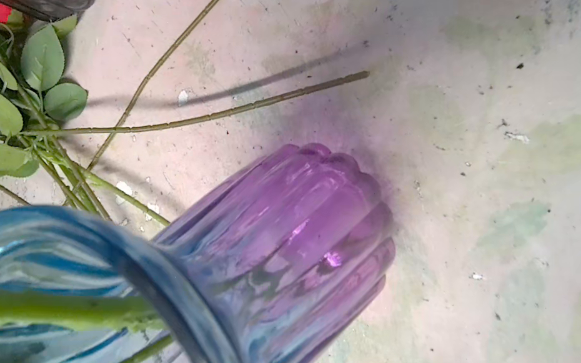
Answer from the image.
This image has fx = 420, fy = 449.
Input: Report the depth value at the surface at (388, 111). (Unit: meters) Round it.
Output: 0.27
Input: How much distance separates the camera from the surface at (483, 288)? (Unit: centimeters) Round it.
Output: 27
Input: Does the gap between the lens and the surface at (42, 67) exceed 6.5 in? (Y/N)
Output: Y.
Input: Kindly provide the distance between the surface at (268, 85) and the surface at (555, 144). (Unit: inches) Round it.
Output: 7
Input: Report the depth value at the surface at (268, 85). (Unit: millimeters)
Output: 302
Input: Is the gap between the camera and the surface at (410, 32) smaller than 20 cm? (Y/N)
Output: N.
